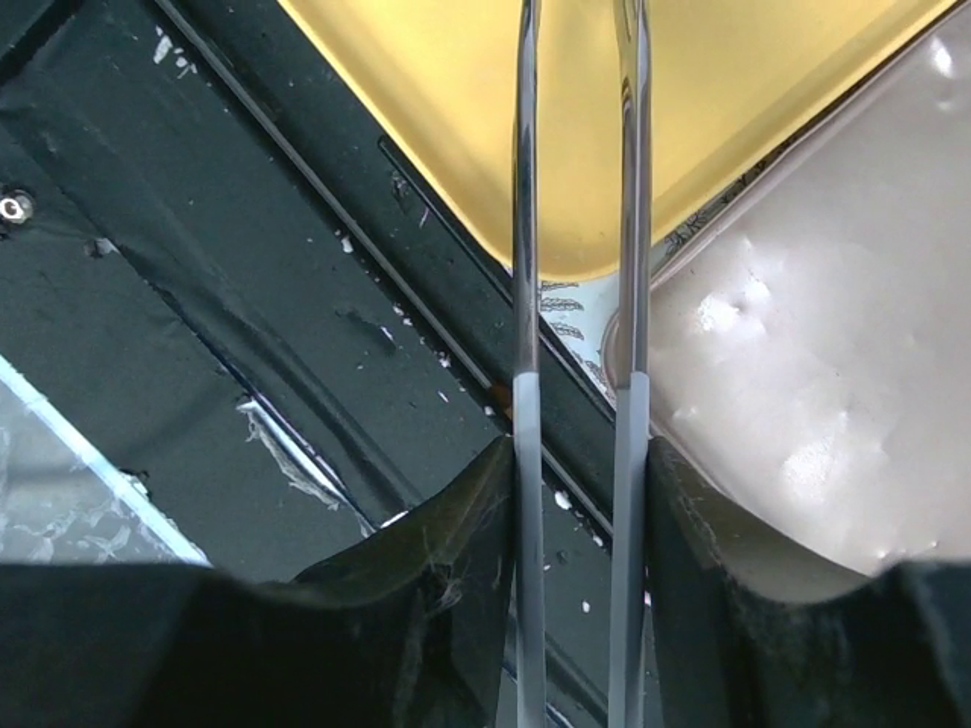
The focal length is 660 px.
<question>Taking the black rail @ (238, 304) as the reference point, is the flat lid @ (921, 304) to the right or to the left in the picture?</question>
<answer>Right</answer>
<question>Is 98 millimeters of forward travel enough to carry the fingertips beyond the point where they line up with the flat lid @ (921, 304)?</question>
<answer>Yes</answer>
